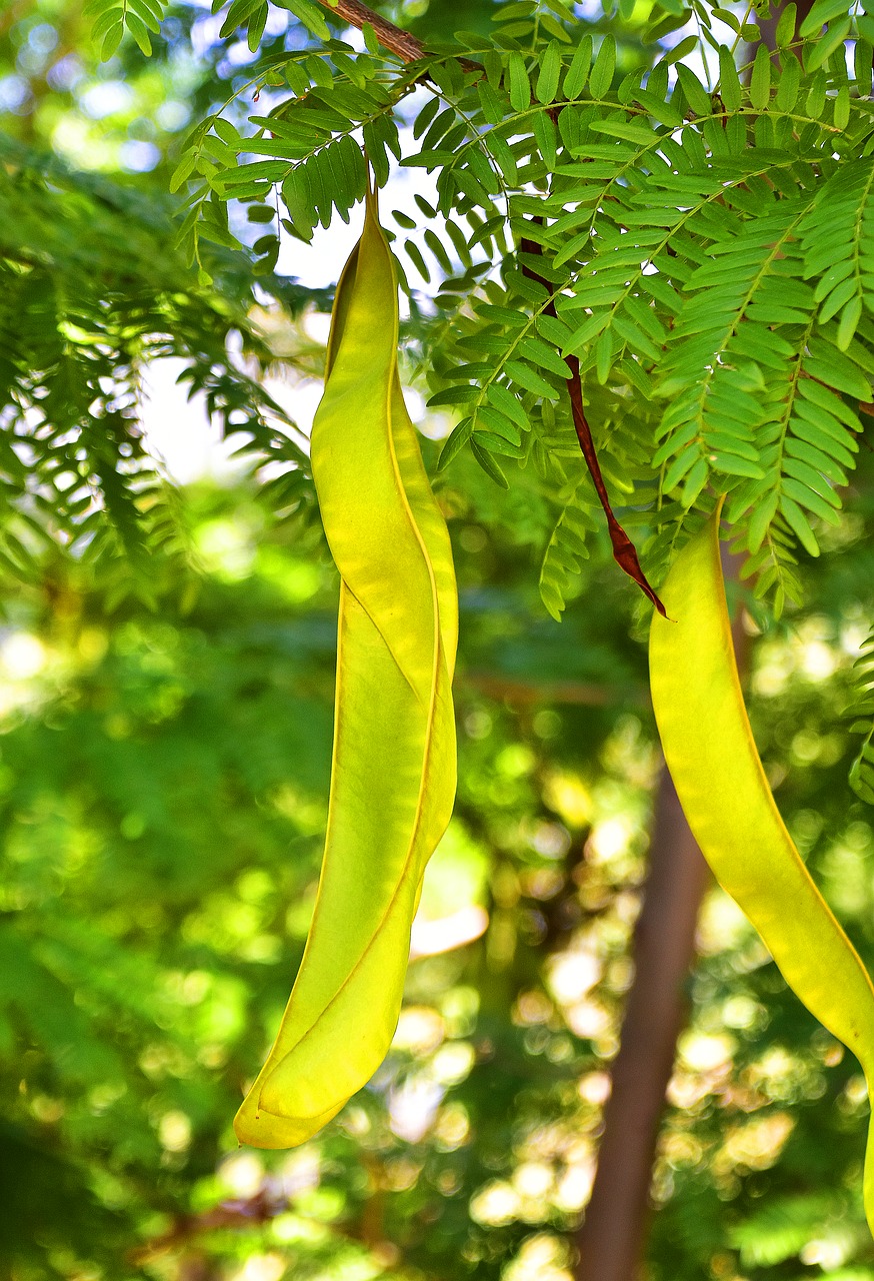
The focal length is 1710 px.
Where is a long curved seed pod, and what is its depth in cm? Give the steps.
Position in the image: (369, 715)
Edge pixels: (305, 1138), (369, 196)
Size in pixels = sqrt((369 - 305)^2 + (1138 - 196)^2) = 944 px
Real size ≈ 20.0 cm
Depth = focal length * real size / size in pixels = 1710 * 20.0 / 944 = 36.2 cm
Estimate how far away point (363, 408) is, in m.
0.377
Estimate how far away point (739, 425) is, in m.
0.366
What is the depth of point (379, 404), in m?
0.376
